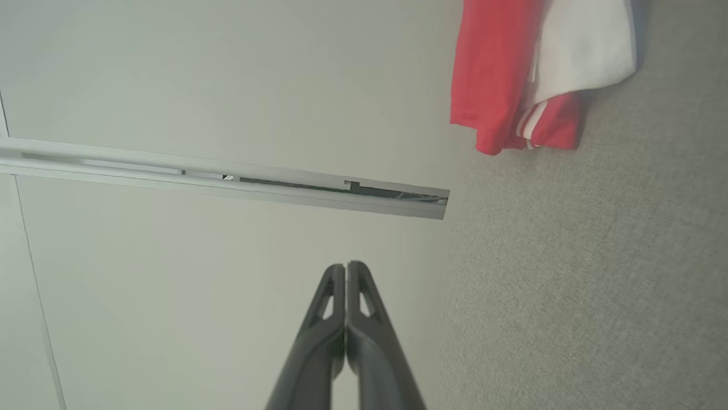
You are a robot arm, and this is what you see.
The spot at (664, 155) lies at roughly seventeen centimetres from the camera.
The actual distance between the wall rail at (176, 168) and the garment at (512, 67) is close to seventy centimetres.
Looking through the camera, the garment at (512, 67) is about twenty-six centimetres away.
Seen from the camera, the spot at (219, 202) lies further off than the spot at (635, 233) by about fifty-nine centimetres.
Given the spot at (584, 305) and the spot at (125, 350), the farther one from the lens is the spot at (125, 350).
The distance from the camera to the wall rail at (176, 168) is seventy-four centimetres.
In camera coordinates, the spot at (605, 323) has a depth of eighteen centimetres.
